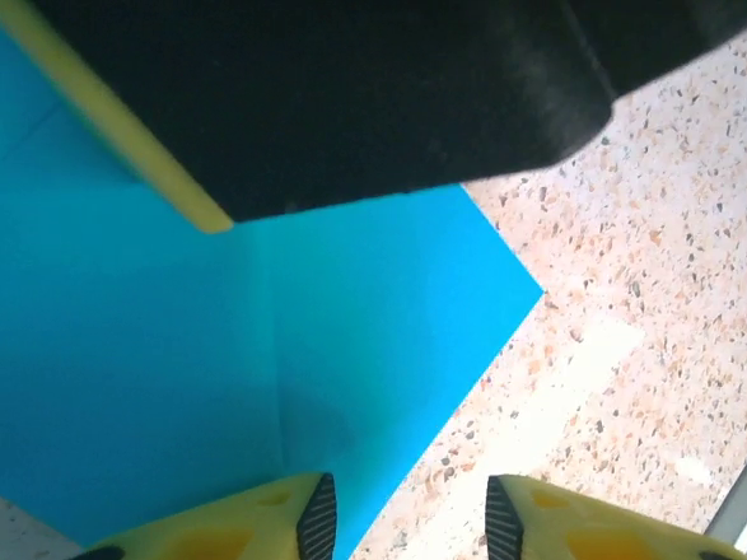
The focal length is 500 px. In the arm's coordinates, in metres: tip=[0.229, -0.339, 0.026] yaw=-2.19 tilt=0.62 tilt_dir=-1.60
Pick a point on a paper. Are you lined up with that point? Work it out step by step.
Paper: pixel (318, 344)
Where the gripper would land if it went straight down: (374, 452)
Error right in the picture ≈ -0.012 m
Error up in the picture ≈ 0.025 m
Picture right, in the arm's axes = (cos(yaw), sin(yaw)) = (cos(-2.19), sin(-2.19)) = (-0.580, -0.814)
Picture up, in the arm's axes = (-sin(yaw), cos(yaw)) = (0.814, -0.580)
Move = error right * picture right + error up * picture up = -0.012 * (-0.580, -0.814) + 0.025 * (0.814, -0.580) = (0.027, -0.005) m
Goal = tip + move = (0.229, -0.339) + (0.027, -0.005) = (0.256, -0.344) m
Length of the move = sqrt(0.027^2 + (-0.005)^2) = 0.027 m
Lined up (within 0.02 m)? 0.027 >= 0.02, so no
